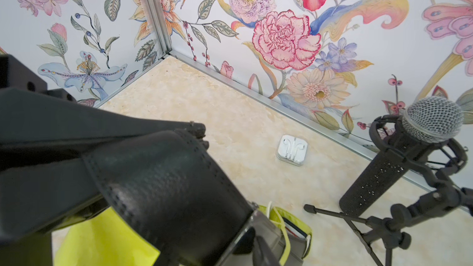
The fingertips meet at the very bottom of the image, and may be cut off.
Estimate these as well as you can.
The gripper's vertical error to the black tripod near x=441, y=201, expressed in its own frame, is 2.7 inches down.
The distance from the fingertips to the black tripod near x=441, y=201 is 10.3 inches.
